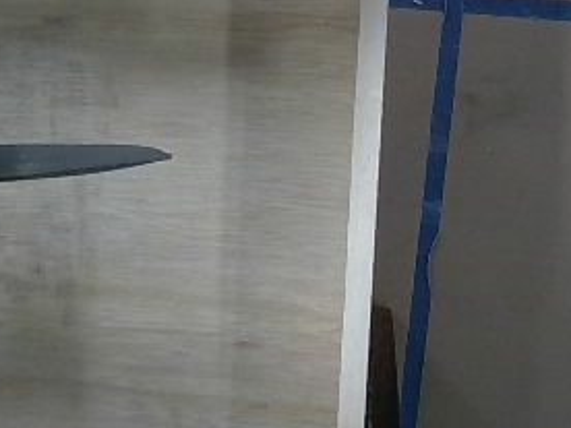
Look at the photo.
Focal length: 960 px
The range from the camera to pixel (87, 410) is 0.390 meters.
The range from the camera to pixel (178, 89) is 0.373 meters.
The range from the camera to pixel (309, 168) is 0.372 meters.
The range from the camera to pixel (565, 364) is 0.499 meters.
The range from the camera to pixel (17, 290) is 0.387 meters.
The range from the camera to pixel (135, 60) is 0.374 meters.
